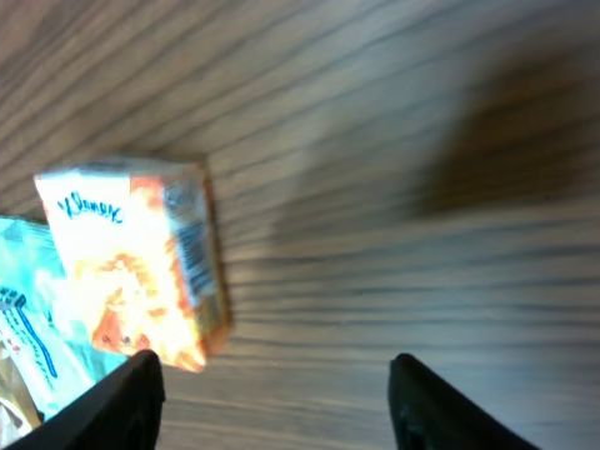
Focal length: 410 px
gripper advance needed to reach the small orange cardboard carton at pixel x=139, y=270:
4.6 centimetres
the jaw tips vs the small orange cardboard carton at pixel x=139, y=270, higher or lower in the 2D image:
lower
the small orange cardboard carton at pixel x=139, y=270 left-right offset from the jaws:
left by 4.7 centimetres
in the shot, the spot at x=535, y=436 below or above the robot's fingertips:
below
